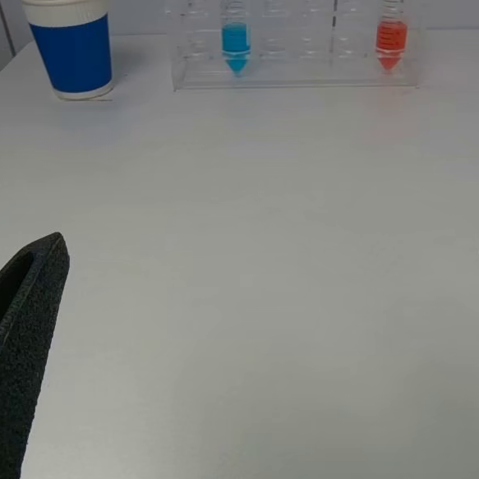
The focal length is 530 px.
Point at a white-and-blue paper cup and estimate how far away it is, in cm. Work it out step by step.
Position in the image: (65, 2)
Opposite edges: (36, 42), (109, 37)
Apparent span = sqrt((109 - 36)^2 + (42 - 37)^2) = 73 px
True span: about 6.4 cm
Distance from the camera = focal length * true span / apparent span = 530 * 6.4 / 73 = 46.5 cm
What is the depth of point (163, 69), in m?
0.559
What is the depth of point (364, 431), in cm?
23.5
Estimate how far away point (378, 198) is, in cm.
37.0
